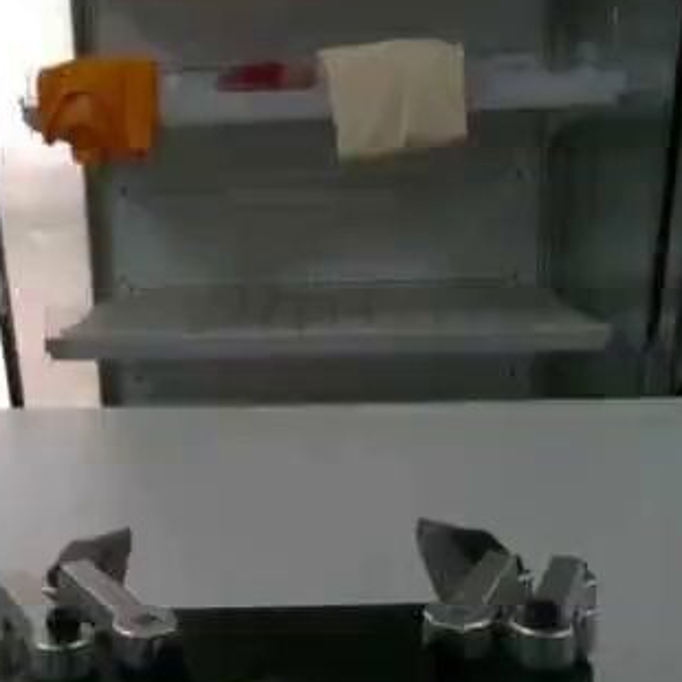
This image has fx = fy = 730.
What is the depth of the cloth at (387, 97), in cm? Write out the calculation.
True size ≈ 18.7 cm
Edge pixels: (332, 105), (463, 88)
Size in pixels = sqrt((463 - 332)^2 + (105 - 88)^2) = 132 px
Distance from the camera = focal length * true size / size in pixels = 730 * 18.7 / 132 = 103.4 cm
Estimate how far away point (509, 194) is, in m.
1.41
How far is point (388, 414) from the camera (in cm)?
59.7
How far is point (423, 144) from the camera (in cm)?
106.3
